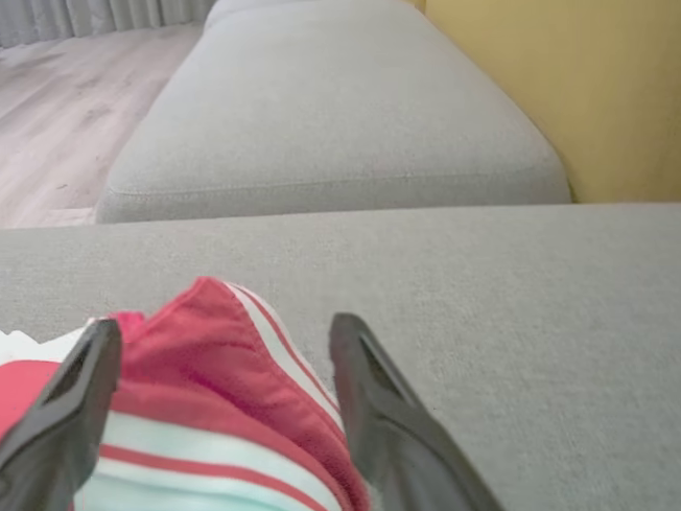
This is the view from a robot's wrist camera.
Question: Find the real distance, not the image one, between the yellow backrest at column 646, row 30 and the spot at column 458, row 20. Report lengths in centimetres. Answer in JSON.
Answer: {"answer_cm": 67.8}

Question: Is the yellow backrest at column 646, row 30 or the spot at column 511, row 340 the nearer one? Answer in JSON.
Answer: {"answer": "spot at column 511, row 340"}

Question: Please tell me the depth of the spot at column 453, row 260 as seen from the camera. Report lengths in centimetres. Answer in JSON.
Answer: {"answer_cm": 38.1}

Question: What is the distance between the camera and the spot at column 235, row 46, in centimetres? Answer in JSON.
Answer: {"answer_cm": 105.4}

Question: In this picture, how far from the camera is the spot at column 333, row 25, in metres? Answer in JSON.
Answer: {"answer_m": 1.130}

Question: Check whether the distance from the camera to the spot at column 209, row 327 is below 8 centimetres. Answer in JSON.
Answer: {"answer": false}

